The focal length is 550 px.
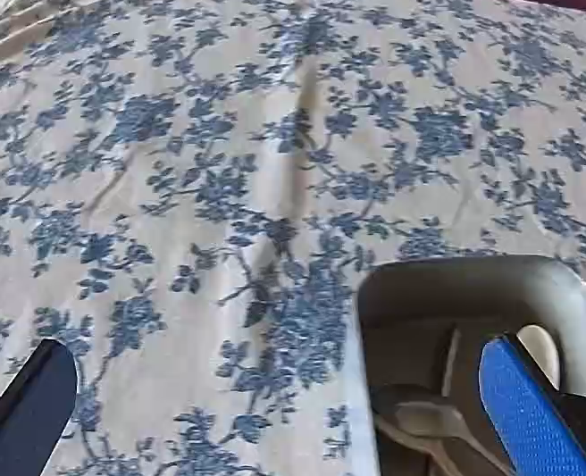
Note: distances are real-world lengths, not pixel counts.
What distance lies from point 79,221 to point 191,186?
0.253 ft

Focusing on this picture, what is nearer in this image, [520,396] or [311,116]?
[520,396]

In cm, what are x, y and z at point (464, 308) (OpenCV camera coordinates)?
(9.0, 3.8, 27.9)

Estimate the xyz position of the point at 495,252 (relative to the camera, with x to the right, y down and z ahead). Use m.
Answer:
(0.126, 0.010, 0.328)

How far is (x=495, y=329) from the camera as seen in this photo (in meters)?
0.28

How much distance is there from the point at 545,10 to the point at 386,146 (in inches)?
14.78

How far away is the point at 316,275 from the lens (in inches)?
12.24

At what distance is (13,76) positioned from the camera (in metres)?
0.43

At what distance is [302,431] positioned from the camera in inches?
9.82

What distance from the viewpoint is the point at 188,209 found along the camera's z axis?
340 mm

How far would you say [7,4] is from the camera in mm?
530

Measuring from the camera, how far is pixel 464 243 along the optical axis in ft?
1.09

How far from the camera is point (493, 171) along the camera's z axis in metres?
0.38

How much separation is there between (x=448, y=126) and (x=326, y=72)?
0.377 feet

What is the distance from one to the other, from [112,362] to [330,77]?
11.61 inches

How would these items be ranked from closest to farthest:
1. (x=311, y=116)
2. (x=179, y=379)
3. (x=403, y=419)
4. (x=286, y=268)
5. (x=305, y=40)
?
(x=403, y=419) < (x=179, y=379) < (x=286, y=268) < (x=311, y=116) < (x=305, y=40)

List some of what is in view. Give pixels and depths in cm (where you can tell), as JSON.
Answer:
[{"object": "metal spoon", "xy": [419, 421], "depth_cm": 23.9}, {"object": "blue floral tablecloth", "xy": [191, 167], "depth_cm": 36.6}, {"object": "metal tray", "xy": [566, 283], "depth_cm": 25.3}, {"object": "white ceramic spoon", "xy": [544, 354]}]
